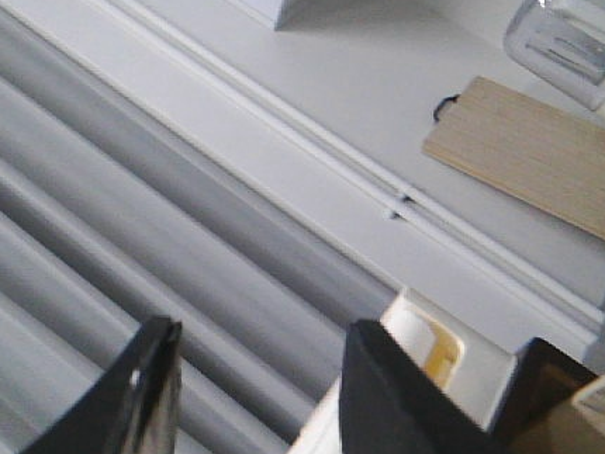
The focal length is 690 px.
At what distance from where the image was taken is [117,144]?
1.17 metres

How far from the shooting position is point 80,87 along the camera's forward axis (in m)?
1.21

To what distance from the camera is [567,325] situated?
1128mm

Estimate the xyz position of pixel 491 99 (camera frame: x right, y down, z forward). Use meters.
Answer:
(0.358, -0.244, 1.328)

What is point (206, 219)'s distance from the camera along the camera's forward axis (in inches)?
44.62

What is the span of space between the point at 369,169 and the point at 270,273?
27.5 centimetres

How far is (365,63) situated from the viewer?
1.38 metres

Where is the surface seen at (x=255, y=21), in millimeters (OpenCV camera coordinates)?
(-95, -416, 1375)

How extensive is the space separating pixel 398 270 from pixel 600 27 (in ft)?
1.63

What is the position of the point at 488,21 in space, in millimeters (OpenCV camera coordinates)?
(383, -424, 1432)

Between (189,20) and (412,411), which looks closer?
(412,411)

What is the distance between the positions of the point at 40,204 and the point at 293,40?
0.61m

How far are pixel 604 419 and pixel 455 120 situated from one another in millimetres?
971

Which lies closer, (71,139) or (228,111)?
(71,139)

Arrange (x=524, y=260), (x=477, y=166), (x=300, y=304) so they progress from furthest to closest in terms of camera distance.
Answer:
(x=477, y=166) → (x=524, y=260) → (x=300, y=304)

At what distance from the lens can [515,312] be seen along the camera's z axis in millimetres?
1145

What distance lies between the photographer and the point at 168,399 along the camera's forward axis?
104 millimetres

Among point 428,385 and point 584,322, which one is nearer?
point 428,385

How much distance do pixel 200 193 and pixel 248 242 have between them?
120 millimetres

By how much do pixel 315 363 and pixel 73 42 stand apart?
28.69 inches

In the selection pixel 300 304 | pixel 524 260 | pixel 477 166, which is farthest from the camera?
pixel 477 166

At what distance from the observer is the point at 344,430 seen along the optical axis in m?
0.12

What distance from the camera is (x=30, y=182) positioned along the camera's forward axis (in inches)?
41.48
